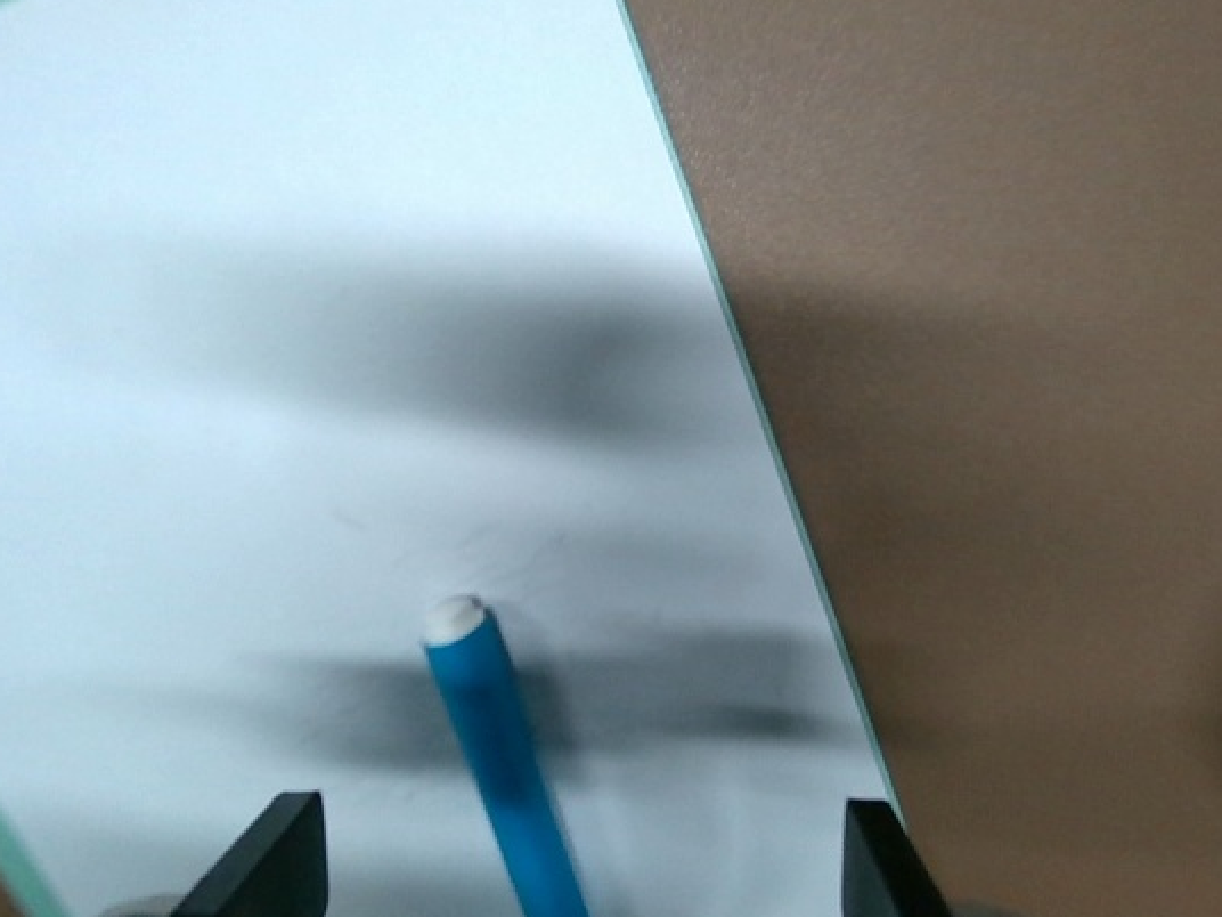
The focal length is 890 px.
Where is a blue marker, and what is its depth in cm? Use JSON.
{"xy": [502, 790], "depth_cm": 21.0}
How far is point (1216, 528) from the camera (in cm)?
21.3
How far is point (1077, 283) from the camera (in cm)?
19.7
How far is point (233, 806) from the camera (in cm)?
22.1
